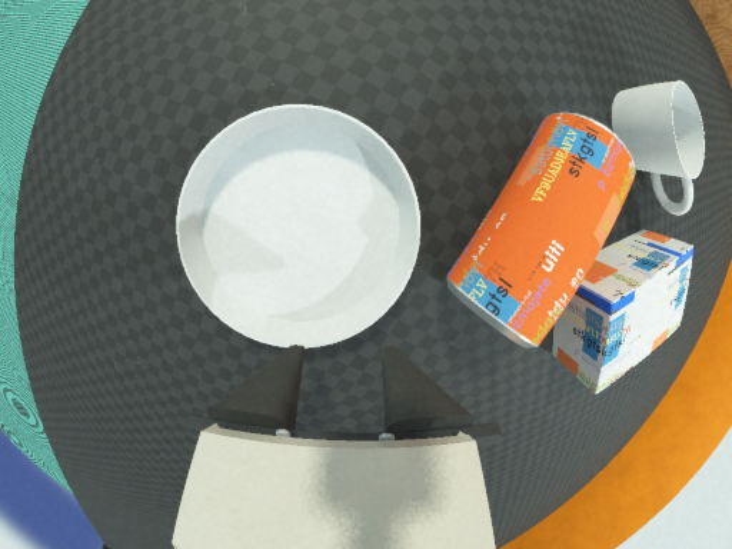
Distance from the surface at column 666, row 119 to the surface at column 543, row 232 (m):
0.150 m
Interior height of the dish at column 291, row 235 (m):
0.020 m
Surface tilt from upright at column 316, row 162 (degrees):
90 degrees
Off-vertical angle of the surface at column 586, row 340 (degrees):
0 degrees
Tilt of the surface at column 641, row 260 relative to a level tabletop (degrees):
90 degrees
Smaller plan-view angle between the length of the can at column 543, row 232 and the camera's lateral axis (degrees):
58 degrees
